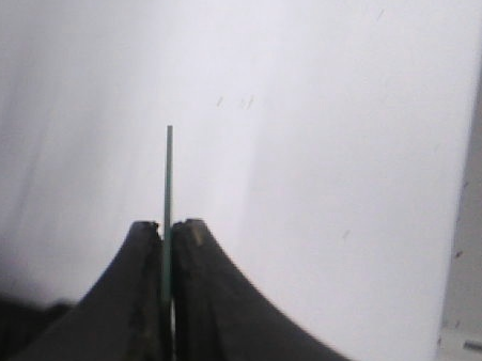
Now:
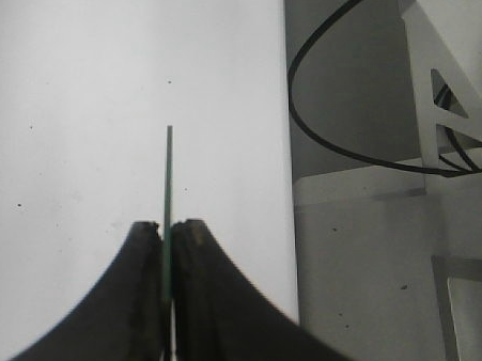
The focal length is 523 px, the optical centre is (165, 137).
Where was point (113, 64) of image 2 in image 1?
out of view
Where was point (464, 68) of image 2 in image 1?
out of view
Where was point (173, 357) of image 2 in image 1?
moved
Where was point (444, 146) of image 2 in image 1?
out of view
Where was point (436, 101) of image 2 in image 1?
out of view
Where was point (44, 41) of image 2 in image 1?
out of view
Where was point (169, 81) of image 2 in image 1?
out of view
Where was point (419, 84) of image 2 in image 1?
out of view
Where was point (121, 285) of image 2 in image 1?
on the gripper
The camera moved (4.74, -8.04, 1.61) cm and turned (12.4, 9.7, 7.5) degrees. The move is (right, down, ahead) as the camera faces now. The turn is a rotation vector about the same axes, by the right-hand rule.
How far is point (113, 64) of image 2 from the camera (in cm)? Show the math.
Match in image 1: out of view, so can't triangulate
Depth by eye: about 34.4 cm
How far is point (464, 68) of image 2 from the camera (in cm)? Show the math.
Match in image 1: out of view, so can't triangulate
Depth by eye: about 41.0 cm
